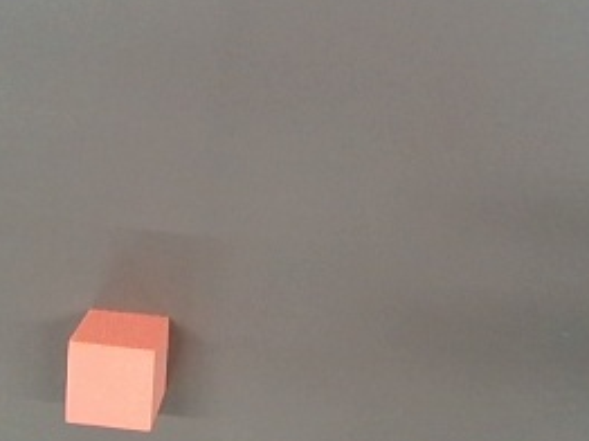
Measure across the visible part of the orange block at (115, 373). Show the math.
Actual size ≈ 8.5 cm
Endpoints: (111, 429), (121, 310)
Size in the image = sqrt((121 - 111)^2 + (429 - 310)^2) = 119 px
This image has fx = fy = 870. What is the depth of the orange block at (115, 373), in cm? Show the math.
Distance from the camera = focal length * actual size / size in the image = 870 * 8.5 / 119 = 62.1 cm
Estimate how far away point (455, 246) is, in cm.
62.6
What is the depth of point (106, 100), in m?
0.604
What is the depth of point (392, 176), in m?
0.613
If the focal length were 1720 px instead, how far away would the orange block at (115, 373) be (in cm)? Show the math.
Distance from the camera = focal length * actual size / size in the image = 1720 * 8.5 / 119 = 122.9 cm
